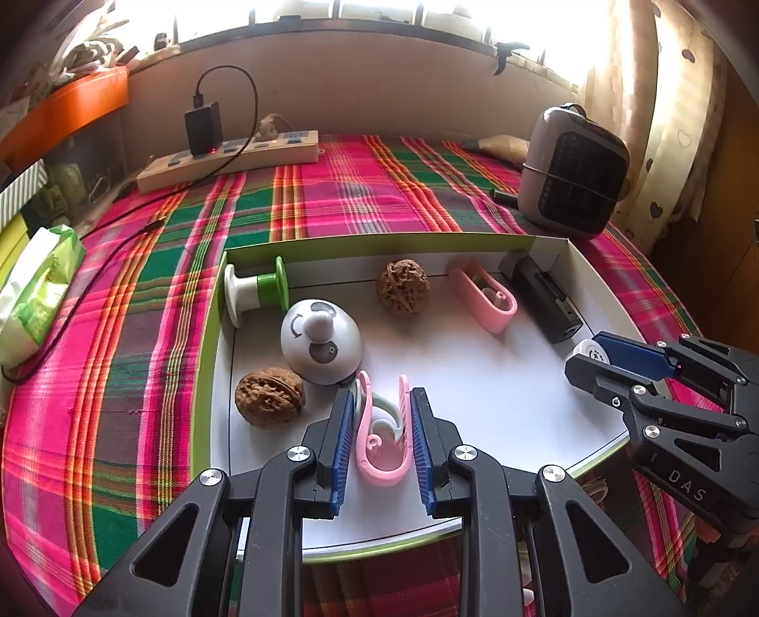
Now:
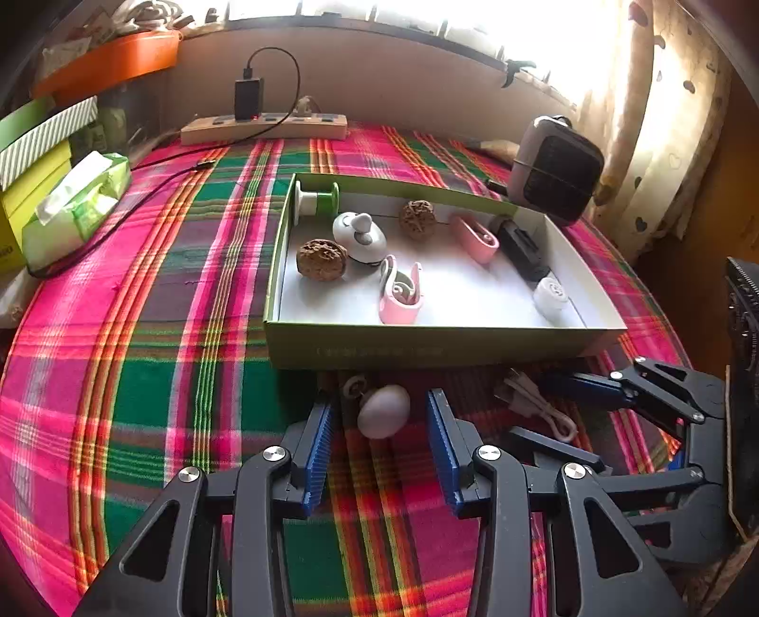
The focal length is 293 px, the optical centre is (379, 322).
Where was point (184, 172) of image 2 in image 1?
[134, 236]
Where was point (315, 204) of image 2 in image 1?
[256, 296]
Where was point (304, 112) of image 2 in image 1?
[268, 134]
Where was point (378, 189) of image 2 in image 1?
[345, 249]
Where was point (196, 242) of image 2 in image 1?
[137, 349]
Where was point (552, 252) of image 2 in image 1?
[581, 292]
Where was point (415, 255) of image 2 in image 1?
[404, 345]
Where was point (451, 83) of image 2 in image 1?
[436, 77]
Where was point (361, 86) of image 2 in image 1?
[334, 93]
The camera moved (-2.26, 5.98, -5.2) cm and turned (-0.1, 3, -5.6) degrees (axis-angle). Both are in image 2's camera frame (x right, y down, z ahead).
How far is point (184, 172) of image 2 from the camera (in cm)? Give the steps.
In image 1: (134, 236)
Lens distortion: too large to triangulate
Depth ≈ 23.0 cm
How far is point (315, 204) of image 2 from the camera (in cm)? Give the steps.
In image 1: (256, 296)
Lens distortion: too large to triangulate
Depth ≈ 18.5 cm
